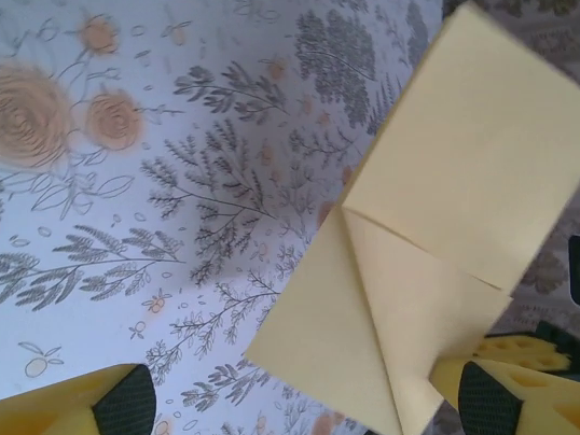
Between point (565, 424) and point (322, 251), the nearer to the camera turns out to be point (565, 424).
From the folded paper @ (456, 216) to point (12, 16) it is 20.5 centimetres.
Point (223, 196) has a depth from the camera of 26.9 centimetres.
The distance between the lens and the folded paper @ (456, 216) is 19.6 centimetres.
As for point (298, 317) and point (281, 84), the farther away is point (281, 84).
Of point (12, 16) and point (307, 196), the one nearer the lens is point (12, 16).
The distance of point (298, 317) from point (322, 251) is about 3.4 centimetres.
